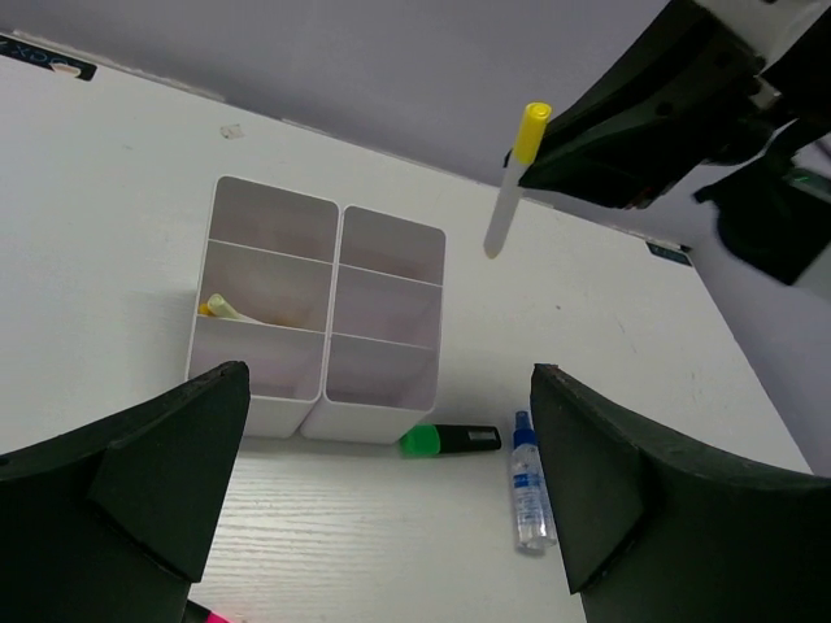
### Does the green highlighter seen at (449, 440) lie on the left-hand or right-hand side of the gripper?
right

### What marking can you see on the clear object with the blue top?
It has blue printing on its clear body.

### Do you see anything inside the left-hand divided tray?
Yes, something with a pale, yellowish end is lying in its middle compartment.

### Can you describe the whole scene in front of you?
A white tabletop holds two pale divided trays standing side by side, with a few items lying around them, including a black and green marker-like object and a clear item with a blue top. A dark gripper at the upper right holds a slim white stick with a yellow end above the table. Two large dark gripper fingers reach in from the bottom corners.

